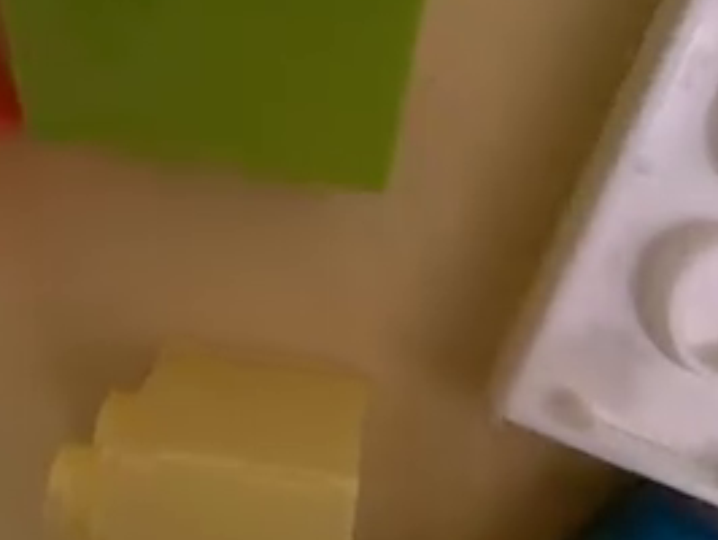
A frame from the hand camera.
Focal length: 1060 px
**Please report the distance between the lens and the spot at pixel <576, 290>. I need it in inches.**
3.6 in

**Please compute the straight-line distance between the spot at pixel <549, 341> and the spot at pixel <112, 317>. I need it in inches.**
1.7 in

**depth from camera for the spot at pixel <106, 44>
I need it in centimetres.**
8.4 cm

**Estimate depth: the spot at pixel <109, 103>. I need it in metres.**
0.090 m

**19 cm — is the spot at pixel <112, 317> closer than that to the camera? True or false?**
true

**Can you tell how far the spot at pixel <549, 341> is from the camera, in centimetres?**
9.4 cm

